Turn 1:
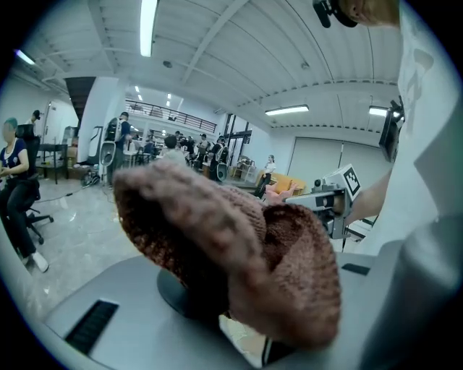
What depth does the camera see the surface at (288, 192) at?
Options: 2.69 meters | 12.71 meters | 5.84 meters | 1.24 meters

2.69 meters

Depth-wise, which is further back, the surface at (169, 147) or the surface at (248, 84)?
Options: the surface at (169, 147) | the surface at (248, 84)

the surface at (248, 84)

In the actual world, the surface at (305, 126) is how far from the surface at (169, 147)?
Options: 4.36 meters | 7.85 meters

4.36 meters

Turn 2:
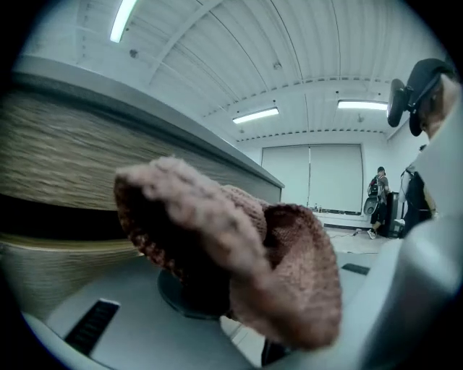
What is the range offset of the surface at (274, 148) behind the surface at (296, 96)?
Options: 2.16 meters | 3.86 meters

2.16 meters

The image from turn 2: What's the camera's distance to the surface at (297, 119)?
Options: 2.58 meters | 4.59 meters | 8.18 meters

2.58 meters

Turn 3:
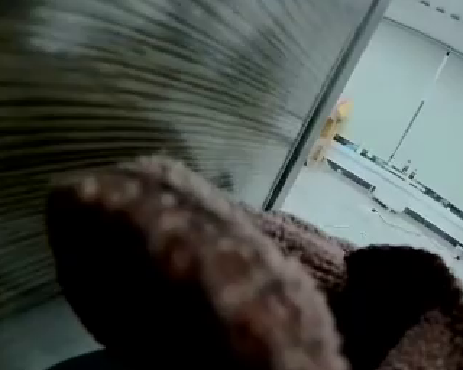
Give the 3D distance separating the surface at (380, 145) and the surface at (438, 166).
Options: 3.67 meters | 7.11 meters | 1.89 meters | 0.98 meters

0.98 meters

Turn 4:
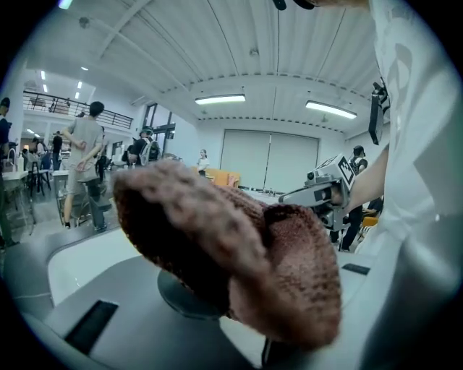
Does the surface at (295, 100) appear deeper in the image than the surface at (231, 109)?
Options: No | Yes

No

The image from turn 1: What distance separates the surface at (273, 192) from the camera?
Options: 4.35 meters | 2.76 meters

2.76 meters

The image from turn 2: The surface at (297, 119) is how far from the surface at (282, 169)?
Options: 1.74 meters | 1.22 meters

1.74 meters

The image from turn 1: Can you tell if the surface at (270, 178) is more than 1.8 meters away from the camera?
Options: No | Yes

Yes

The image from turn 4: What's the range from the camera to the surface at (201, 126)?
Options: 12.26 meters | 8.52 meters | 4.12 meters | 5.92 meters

4.12 meters

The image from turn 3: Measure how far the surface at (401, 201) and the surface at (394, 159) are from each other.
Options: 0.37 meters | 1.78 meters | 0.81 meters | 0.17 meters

0.81 meters

